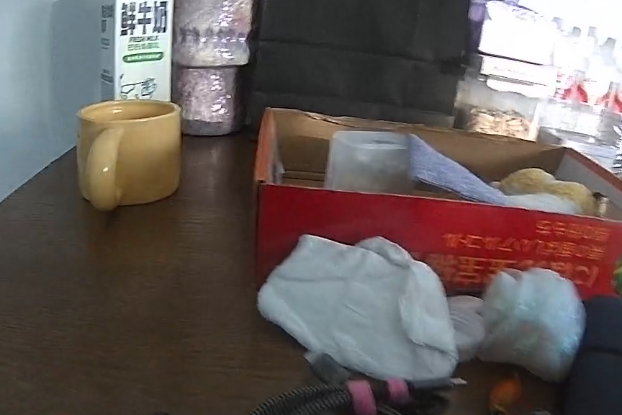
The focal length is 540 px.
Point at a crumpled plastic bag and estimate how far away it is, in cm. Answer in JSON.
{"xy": [532, 323], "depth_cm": 26.8}
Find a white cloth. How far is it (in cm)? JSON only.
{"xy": [355, 300], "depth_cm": 29.4}
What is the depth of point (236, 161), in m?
0.58
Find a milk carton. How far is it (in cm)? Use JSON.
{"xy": [136, 27], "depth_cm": 52.8}
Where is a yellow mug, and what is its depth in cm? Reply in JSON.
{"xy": [132, 150], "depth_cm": 41.0}
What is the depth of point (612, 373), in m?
0.25
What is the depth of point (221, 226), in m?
0.42
